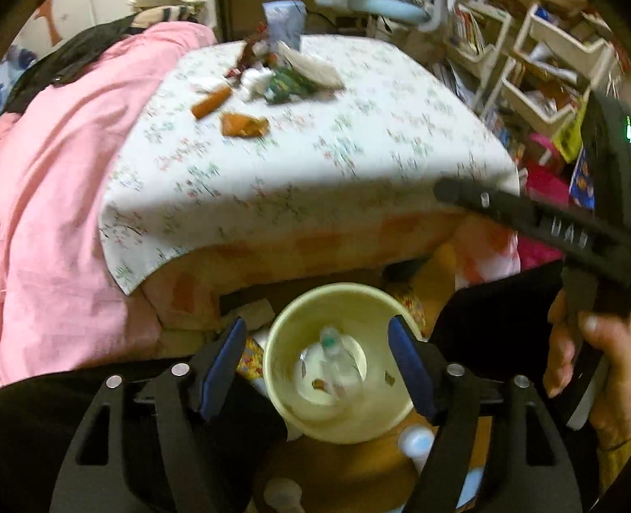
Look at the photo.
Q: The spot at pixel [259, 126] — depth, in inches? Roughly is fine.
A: 8 inches.
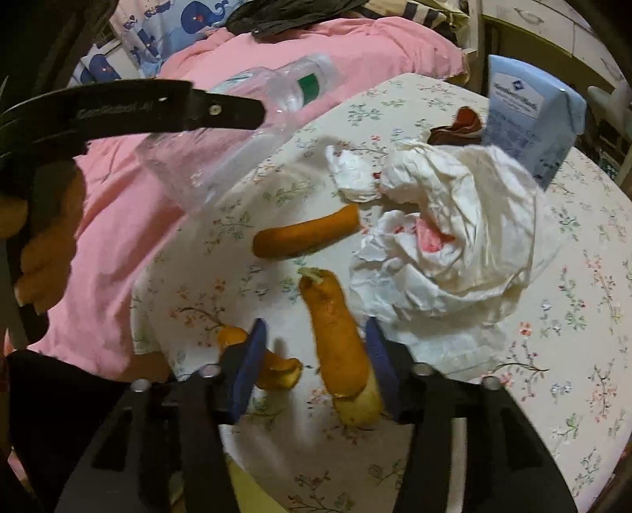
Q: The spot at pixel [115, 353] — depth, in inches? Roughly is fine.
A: 8 inches.
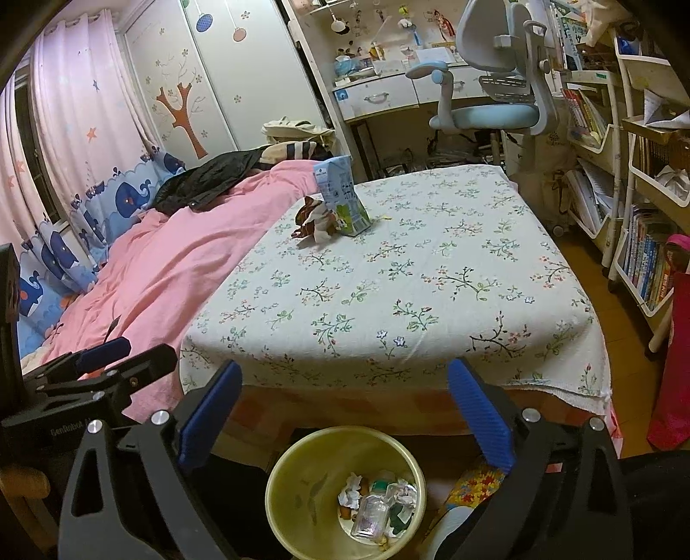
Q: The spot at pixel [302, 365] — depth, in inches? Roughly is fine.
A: 10 inches.
